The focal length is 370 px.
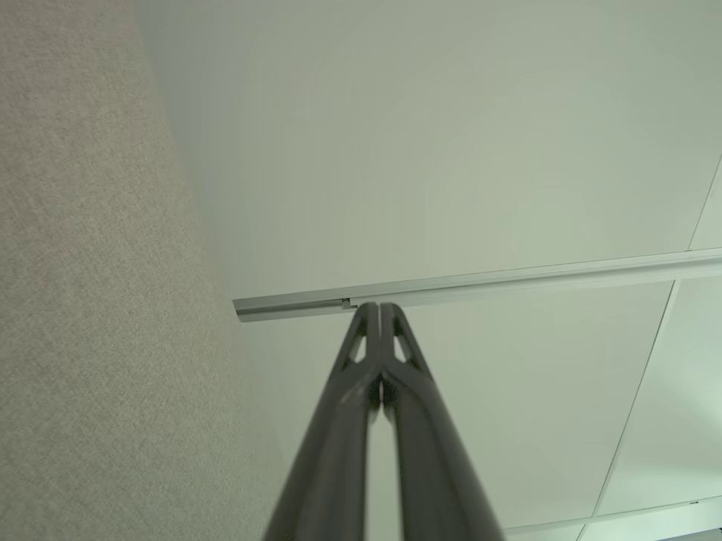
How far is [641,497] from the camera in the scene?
1.200m

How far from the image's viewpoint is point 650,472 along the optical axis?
3.714 feet

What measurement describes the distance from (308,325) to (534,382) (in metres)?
0.603

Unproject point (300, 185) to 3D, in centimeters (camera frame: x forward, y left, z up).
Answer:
(71.2, 11.4, 16.0)

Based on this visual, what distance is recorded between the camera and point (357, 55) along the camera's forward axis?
62.2 cm

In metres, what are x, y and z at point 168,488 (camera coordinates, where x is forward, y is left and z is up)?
(0.262, 0.138, -0.157)

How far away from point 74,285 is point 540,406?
1.068 m

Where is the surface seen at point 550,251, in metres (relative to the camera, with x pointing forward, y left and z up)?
(0.780, -0.411, 0.042)

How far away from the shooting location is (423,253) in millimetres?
792

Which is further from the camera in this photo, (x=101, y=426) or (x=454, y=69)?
(x=454, y=69)

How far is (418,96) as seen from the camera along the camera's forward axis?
2.146ft

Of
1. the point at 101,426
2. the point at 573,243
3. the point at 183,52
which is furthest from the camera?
the point at 573,243

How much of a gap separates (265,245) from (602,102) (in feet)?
2.275

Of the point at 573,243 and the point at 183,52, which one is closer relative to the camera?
the point at 183,52

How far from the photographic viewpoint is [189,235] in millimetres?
369

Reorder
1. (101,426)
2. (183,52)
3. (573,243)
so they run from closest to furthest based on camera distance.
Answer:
(101,426), (183,52), (573,243)

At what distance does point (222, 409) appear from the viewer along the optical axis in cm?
37.2

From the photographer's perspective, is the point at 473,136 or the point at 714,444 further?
the point at 714,444

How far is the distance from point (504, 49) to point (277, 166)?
444mm

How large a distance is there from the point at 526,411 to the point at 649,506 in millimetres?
829

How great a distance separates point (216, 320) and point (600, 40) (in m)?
0.750

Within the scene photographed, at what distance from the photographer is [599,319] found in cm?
84.8

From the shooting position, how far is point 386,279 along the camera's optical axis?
0.815m
